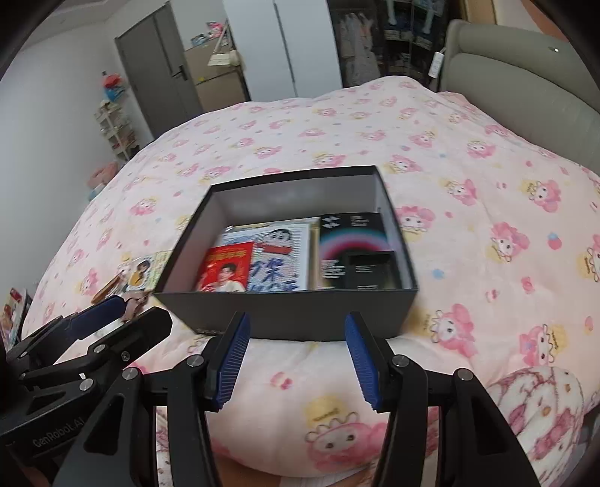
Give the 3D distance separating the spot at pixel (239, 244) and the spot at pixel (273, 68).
I get 71.2 inches.

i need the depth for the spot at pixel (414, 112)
About 23.9 inches.

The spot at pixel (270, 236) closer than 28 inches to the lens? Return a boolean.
True

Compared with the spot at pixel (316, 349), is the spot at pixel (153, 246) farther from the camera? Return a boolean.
True

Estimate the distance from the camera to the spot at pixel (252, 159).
Roughly 24.7 inches.

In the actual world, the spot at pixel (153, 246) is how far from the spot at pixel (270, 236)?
roughly 12.1 inches

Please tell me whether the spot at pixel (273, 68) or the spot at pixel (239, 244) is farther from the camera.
The spot at pixel (273, 68) is further away.

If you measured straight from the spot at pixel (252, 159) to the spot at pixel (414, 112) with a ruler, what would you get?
Looks like 22.8 inches.

